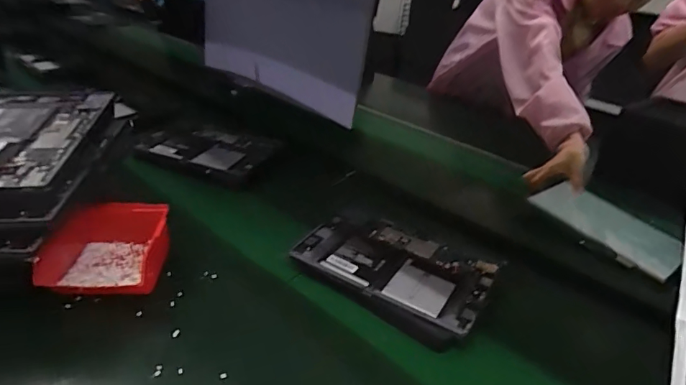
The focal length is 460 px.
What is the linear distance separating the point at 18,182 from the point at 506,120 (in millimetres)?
1276

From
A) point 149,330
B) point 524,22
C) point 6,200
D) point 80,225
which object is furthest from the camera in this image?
point 524,22

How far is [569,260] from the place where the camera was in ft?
2.511

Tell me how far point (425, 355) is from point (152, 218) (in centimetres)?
39.4

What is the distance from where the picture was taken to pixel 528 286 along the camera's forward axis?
0.590 metres

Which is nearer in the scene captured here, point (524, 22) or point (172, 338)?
point (172, 338)

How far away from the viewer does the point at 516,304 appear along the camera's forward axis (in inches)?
22.29

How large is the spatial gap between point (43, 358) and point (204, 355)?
0.612 feet

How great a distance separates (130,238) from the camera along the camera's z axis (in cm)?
62.7

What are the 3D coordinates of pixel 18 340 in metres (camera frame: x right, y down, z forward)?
(-0.368, 0.168, 0.520)

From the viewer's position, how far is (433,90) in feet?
4.879

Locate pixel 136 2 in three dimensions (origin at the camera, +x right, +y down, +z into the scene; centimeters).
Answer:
(-105.6, -97.2, 234.2)

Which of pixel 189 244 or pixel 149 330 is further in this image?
pixel 189 244

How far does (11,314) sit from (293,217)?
482 millimetres

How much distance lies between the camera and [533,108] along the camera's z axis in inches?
39.00

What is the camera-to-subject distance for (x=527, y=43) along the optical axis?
1051mm

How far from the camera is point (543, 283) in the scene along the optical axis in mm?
595

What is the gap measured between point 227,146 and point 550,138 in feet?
2.158

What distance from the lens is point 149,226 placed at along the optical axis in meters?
0.622

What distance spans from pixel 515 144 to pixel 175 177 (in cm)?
104.2

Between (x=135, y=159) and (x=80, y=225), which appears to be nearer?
(x=80, y=225)

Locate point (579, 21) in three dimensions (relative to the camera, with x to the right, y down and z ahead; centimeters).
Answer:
(55.4, -40.0, 107.5)

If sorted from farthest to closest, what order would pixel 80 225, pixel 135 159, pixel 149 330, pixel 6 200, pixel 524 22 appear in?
pixel 524 22, pixel 135 159, pixel 80 225, pixel 149 330, pixel 6 200
